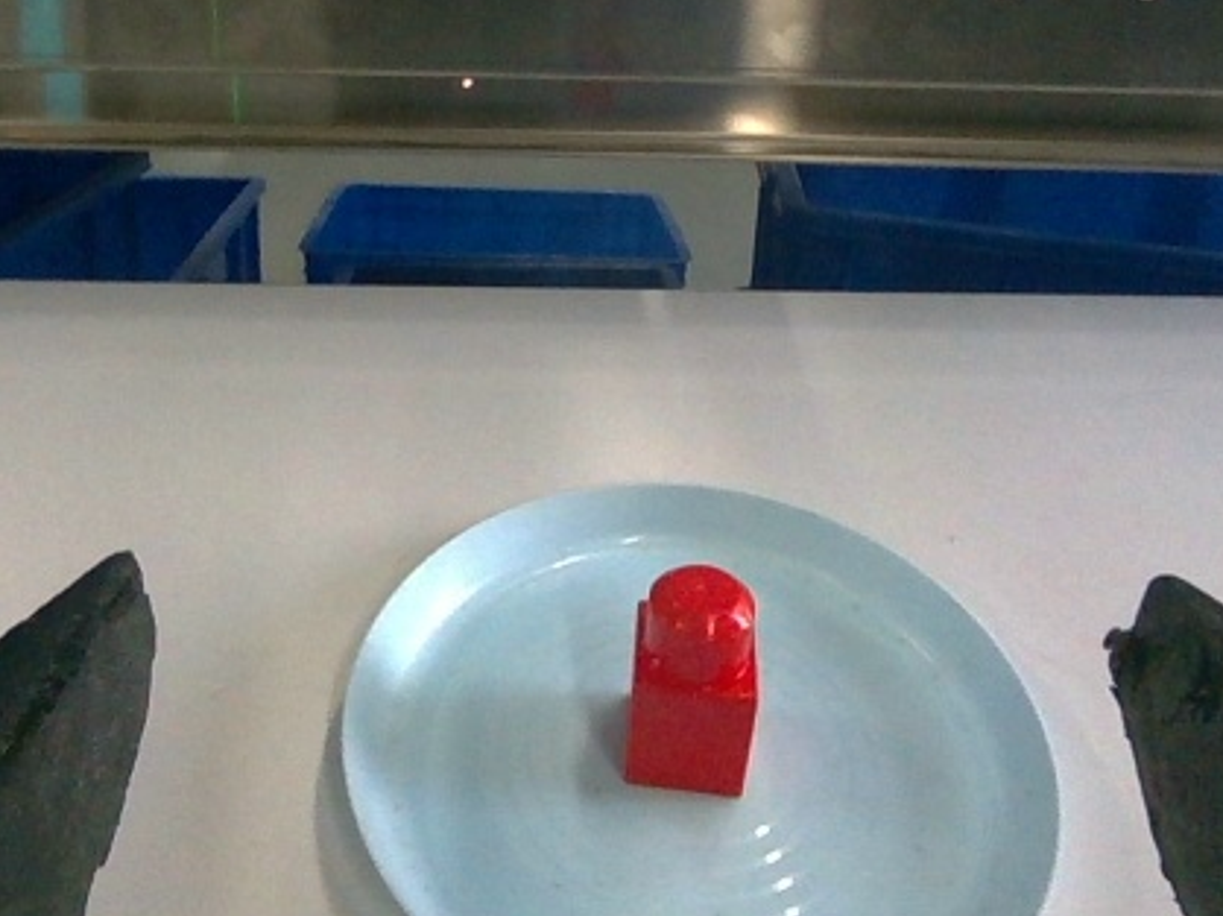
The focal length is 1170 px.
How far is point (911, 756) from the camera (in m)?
0.314
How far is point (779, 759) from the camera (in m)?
0.314
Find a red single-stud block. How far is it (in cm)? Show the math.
Pixel: (691, 683)
Edge pixels: (684, 792), (707, 565)
Apparent size = √((707 - 684)² + (792 - 565)²) = 228 px
Real size ≈ 6.1 cm
Depth = focal length × real size / apparent size = 1170 × 6.1 / 228 = 31.3 cm
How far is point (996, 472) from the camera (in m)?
0.438
